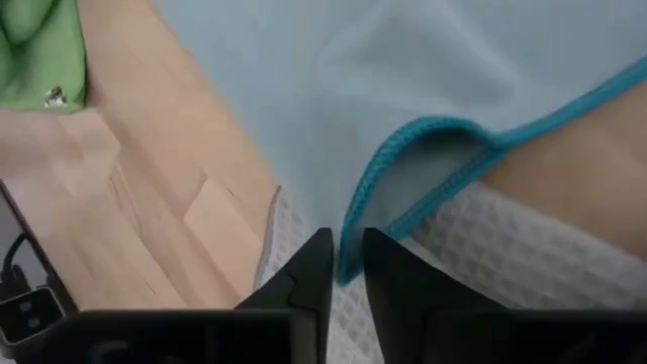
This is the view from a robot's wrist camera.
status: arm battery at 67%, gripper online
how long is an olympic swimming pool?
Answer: 50 metres
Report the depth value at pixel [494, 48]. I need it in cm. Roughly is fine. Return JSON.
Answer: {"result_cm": 11}
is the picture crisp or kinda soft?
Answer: soft and a bit blurry
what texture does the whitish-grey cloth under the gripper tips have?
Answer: waffle-like grid
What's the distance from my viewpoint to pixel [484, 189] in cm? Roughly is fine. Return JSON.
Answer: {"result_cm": 11}
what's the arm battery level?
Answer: 67%
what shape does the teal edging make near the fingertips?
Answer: It curves up into a narrow arch-like fold that comes to a point at the fingertips.
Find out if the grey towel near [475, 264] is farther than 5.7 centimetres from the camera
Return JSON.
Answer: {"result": true}
